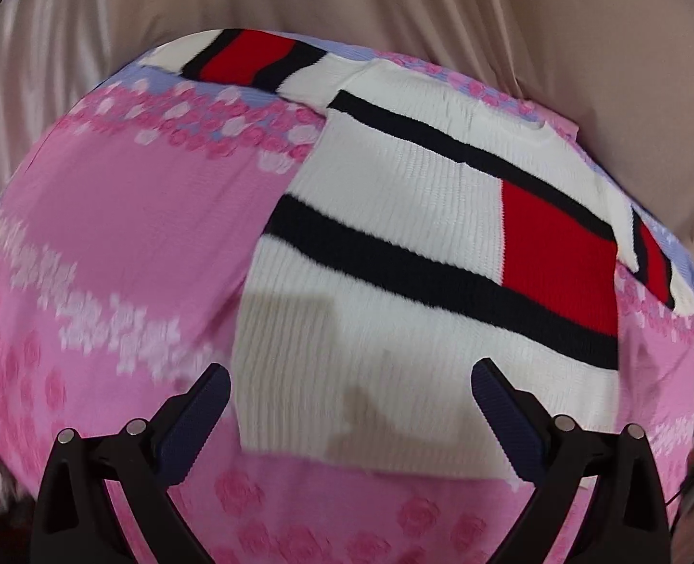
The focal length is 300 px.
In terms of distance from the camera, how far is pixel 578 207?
0.310 meters

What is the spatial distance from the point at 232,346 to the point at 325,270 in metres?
0.090

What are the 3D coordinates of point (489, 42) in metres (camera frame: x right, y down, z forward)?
(0.238, -0.401, 0.331)

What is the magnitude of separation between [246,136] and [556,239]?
0.368 m

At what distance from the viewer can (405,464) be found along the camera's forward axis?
6.96 inches

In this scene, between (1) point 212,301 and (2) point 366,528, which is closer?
(2) point 366,528

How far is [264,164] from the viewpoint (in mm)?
270

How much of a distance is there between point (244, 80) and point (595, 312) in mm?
523

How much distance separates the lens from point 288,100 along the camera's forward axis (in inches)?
12.25

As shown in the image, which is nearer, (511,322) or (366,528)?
(366,528)

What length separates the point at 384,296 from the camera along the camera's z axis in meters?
0.225

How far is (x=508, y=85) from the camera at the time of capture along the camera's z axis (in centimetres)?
40.3

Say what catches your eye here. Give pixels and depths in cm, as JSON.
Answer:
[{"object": "pink floral cloth", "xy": [123, 233], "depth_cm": 21.9}, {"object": "white knit sweater", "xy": [398, 252], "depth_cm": 24.3}]

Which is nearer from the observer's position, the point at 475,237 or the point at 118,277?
the point at 118,277

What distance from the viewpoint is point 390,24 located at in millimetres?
370

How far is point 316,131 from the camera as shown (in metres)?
0.297

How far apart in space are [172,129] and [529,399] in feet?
1.315

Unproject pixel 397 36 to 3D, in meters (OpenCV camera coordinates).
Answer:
(0.089, -0.438, 0.392)
